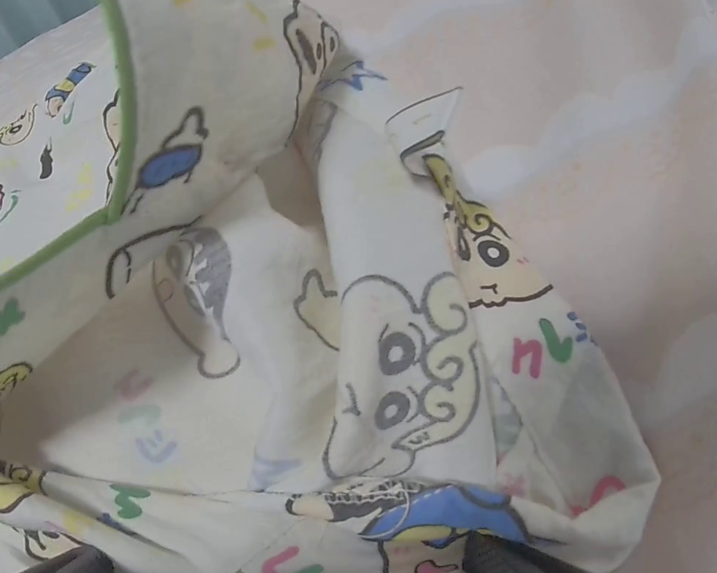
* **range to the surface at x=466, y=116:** 0.106 m
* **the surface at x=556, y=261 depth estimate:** 0.087 m
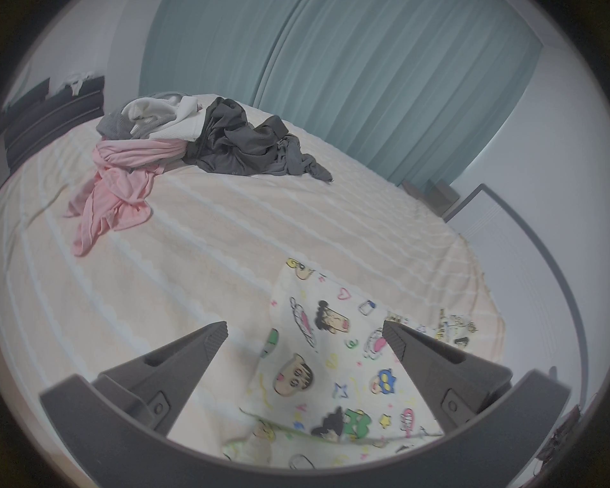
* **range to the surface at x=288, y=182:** 0.426 m
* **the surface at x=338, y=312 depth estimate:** 0.241 m
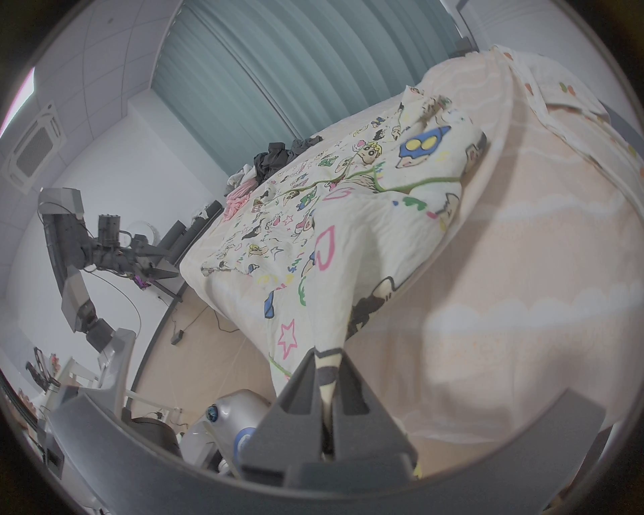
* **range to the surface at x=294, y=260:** 0.184 m
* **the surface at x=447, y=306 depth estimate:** 0.079 m
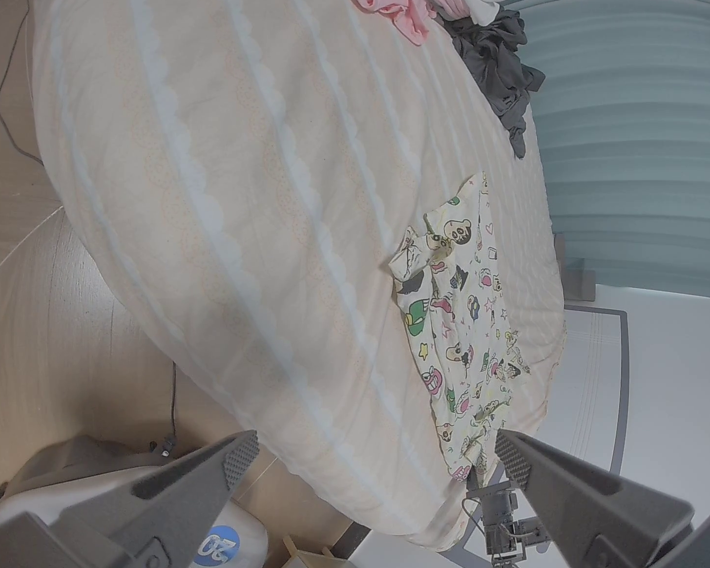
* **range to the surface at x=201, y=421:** 0.497 m
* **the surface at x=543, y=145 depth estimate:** 1.111 m
